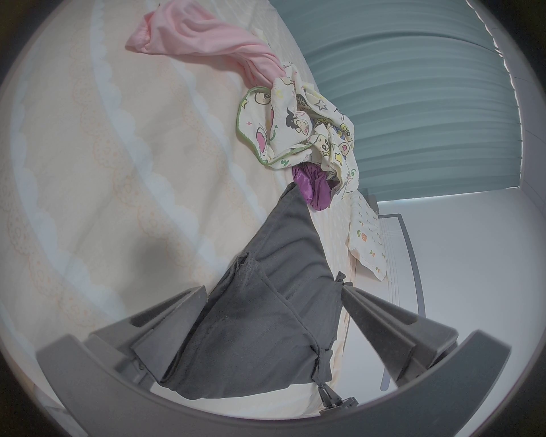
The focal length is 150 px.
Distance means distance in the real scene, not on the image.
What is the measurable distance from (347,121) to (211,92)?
241 mm

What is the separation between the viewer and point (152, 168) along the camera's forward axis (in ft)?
0.273

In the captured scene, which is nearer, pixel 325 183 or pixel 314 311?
pixel 325 183

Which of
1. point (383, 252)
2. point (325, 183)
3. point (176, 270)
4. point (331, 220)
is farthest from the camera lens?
point (383, 252)

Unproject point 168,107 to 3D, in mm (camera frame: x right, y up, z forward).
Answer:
(-86, 93, 88)

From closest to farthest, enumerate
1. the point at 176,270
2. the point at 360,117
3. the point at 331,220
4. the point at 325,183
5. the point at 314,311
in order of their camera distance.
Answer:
the point at 176,270
the point at 325,183
the point at 314,311
the point at 331,220
the point at 360,117

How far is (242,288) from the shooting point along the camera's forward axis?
0.452 ft

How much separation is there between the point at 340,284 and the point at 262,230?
1.503 ft

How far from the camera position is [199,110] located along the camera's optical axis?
11.2 centimetres

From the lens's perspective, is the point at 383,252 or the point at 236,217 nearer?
the point at 236,217

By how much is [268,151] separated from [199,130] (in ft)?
0.323

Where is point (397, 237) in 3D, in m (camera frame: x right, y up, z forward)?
(0.975, -0.147, 0.931)

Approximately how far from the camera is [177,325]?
6.0cm

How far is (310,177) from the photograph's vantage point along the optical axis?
26.4 cm

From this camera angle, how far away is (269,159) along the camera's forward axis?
0.625 ft

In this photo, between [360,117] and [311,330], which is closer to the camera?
[311,330]

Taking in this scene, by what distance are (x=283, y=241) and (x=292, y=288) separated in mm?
79

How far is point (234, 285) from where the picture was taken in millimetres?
130

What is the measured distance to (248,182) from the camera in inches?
6.48

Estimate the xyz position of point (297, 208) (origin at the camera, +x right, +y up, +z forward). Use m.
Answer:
(0.040, 0.017, 0.235)

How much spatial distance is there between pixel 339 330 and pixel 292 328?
60.9 cm

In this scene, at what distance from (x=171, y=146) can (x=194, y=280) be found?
107 mm

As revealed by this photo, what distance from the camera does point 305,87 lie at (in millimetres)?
213
